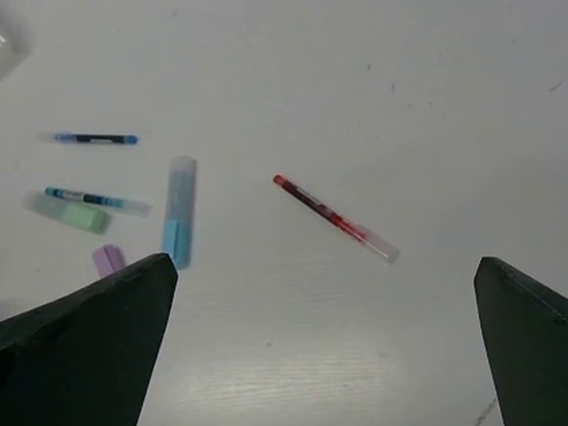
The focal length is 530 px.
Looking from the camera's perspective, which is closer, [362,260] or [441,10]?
[362,260]

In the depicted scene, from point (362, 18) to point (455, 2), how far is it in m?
0.097

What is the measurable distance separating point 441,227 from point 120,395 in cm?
35.7

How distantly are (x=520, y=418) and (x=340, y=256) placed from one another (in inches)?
13.86

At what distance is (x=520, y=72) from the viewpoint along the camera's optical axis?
0.457m

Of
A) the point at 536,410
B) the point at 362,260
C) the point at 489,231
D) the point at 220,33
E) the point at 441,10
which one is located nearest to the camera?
the point at 536,410

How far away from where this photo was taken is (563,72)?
44.1 centimetres

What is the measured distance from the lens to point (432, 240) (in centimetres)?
43.4

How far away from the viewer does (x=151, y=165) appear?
58.3cm

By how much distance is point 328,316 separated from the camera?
0.446 metres

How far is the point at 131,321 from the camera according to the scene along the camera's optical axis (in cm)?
12.7

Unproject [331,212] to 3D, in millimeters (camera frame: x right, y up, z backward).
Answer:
(43, 1, -475)

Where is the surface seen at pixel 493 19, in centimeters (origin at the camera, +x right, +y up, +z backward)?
(20.1, 18.7, -48.7)

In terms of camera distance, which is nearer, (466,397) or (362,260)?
(466,397)

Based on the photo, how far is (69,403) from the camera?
0.101 metres

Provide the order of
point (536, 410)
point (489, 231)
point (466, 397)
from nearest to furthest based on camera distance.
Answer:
1. point (536, 410)
2. point (466, 397)
3. point (489, 231)

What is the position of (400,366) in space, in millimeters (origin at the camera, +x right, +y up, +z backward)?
(91, -120, -409)

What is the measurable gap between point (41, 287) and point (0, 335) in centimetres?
52.8

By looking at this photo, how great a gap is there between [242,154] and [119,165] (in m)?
0.149

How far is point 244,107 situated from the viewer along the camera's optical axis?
1.848 feet

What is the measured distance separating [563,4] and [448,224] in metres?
0.242

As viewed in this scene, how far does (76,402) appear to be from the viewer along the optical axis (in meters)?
0.103
